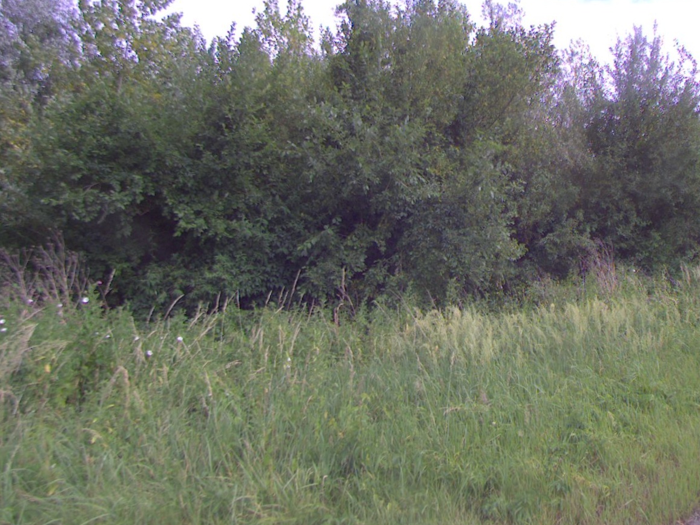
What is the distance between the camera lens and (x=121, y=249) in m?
11.4

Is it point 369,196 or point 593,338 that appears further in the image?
point 369,196

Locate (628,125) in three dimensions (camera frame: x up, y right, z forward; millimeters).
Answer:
(3734, 7910, 16170)

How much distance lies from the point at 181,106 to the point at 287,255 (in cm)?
300

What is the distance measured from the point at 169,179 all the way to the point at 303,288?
122 inches

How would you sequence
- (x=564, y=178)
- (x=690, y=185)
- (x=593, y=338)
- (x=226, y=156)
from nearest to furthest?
1. (x=593, y=338)
2. (x=226, y=156)
3. (x=690, y=185)
4. (x=564, y=178)

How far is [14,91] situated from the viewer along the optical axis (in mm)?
12149

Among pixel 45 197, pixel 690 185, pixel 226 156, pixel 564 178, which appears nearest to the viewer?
pixel 45 197

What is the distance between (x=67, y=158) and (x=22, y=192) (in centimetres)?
146

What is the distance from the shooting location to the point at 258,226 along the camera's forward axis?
1077 centimetres

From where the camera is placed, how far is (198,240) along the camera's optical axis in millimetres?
11953

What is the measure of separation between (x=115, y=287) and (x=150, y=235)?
3.95 feet

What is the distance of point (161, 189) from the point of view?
35.6 ft

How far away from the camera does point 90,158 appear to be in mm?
10322

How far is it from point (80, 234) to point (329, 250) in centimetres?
464

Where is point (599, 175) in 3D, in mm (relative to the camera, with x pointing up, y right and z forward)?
(2263, 6774, 15625)

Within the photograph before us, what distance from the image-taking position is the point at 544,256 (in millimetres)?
14909

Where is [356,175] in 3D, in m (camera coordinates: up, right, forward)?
(1.39, 0.12, 10.04)

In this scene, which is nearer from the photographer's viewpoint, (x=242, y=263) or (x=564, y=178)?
(x=242, y=263)

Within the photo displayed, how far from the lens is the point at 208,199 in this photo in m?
11.1

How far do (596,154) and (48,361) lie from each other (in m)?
16.1

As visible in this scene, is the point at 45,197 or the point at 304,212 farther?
the point at 304,212

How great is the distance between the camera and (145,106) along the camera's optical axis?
10.8m
